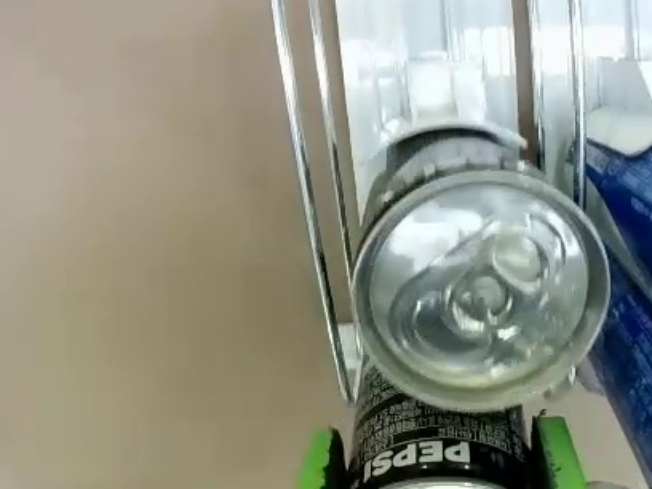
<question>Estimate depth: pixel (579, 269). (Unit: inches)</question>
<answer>4.2</answer>
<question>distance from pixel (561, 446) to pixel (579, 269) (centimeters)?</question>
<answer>4.4</answer>
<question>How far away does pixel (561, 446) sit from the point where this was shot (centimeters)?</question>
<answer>11.9</answer>
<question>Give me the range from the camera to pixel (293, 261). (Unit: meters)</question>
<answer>0.249</answer>
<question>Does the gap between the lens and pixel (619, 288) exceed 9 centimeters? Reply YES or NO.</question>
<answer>YES.</answer>
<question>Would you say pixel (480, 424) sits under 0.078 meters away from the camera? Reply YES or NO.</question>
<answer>NO.</answer>
